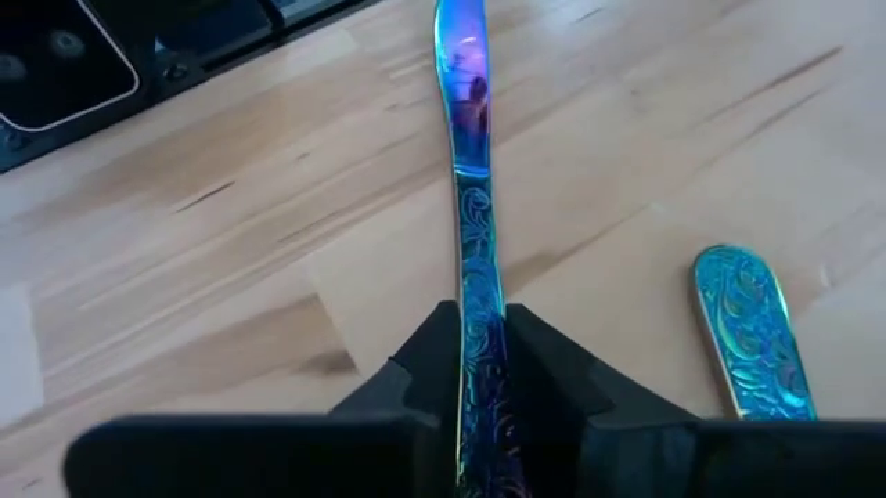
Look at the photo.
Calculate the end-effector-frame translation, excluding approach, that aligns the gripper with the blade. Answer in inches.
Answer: Left 0.1 inches, up 2.5 inches.
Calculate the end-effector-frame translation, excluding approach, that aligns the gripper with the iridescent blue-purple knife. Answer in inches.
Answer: Left 0.1 inches, up 1.2 inches.
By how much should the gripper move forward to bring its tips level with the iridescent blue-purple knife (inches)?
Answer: About 1.6 inches.
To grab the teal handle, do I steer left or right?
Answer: Right.
